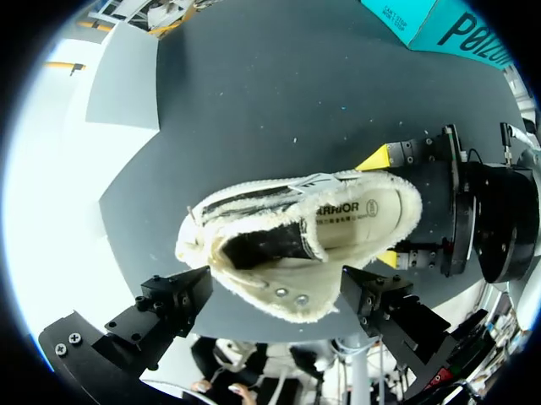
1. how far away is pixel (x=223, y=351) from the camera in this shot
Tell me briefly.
The scene depth at pixel (x=223, y=351) is 1399 millimeters.
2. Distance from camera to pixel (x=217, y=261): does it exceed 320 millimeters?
No.
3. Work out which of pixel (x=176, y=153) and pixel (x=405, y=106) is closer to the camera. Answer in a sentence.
Comparing how far pixel (x=176, y=153) and pixel (x=405, y=106) are from the camera, the nearer is pixel (x=405, y=106).
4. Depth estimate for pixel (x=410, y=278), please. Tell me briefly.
Measured from the camera, pixel (x=410, y=278) is 175 millimeters away.
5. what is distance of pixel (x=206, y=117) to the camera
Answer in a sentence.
The estimated depth of pixel (x=206, y=117) from the camera is 205 millimeters.
